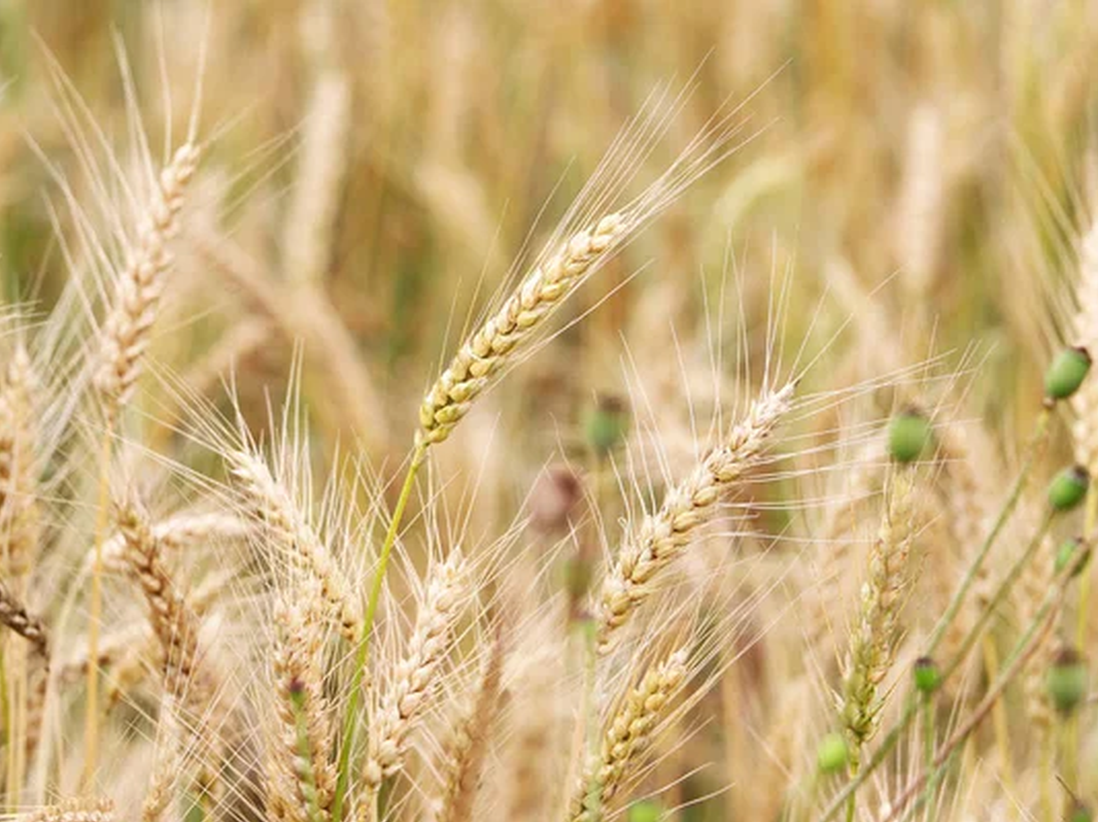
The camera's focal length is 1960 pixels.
The span of the wheat stalk @ 687,514 from edge to edge is 12 millimeters.
The real-world length of the wheat stalk @ 687,514 comes to approximately 85 millimeters.
